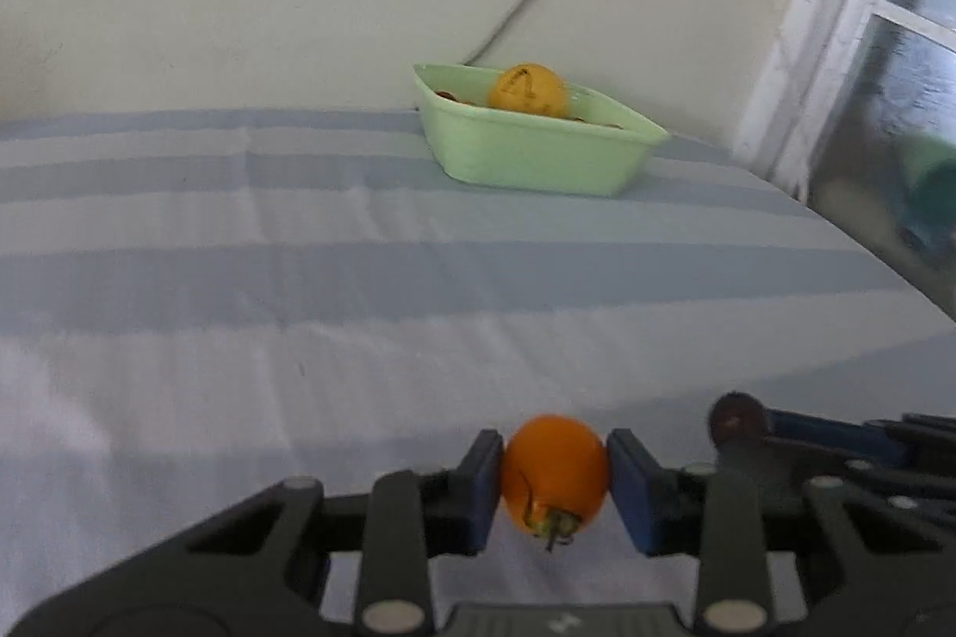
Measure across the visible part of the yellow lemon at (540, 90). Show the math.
Real size ~ 5.9 cm
Edges: (494, 83), (567, 94)
Apparent size = sqrt((567 - 494)**2 + (94 - 83)**2) = 74 px
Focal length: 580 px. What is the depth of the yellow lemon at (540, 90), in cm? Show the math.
Distance = focal length * real size / apparent size = 580 * 5.9 / 74 = 46.2 cm
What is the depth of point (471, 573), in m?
0.155
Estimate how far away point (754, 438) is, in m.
0.168
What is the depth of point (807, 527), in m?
0.085
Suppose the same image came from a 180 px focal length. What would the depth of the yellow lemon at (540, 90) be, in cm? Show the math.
Distance = focal length * real size / apparent size = 180 * 5.9 / 74 = 14.4 cm
